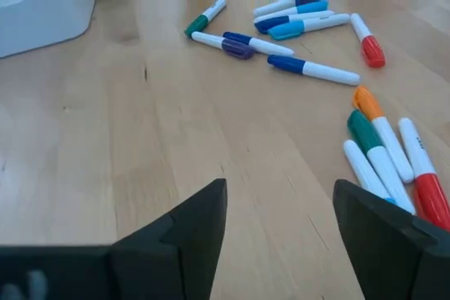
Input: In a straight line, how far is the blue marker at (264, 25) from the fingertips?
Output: About 25 centimetres
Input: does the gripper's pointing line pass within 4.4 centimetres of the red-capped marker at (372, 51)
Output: No
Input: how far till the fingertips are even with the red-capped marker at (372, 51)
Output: About 17 centimetres
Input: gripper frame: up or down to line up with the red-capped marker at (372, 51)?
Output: Up
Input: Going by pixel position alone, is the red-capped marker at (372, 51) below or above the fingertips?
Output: Above
